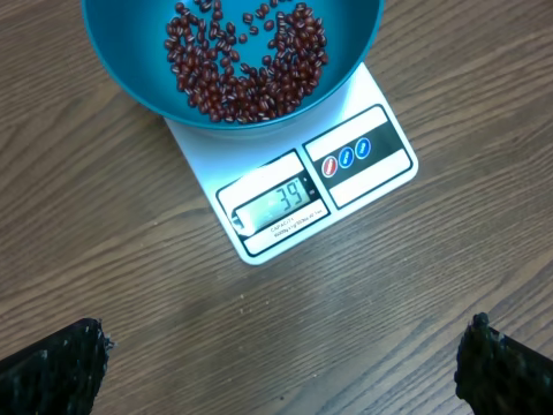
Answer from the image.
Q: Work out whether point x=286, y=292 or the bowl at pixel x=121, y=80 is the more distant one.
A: point x=286, y=292
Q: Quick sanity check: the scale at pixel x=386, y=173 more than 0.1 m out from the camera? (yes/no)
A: yes
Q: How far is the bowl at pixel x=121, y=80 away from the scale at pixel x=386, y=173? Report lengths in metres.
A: 0.187 m
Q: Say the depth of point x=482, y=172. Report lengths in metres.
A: 0.292 m
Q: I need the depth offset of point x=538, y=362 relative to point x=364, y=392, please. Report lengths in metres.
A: -0.205 m
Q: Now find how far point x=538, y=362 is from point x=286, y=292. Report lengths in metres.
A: 0.222 m
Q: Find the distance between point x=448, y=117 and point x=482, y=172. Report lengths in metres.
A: 0.052 m
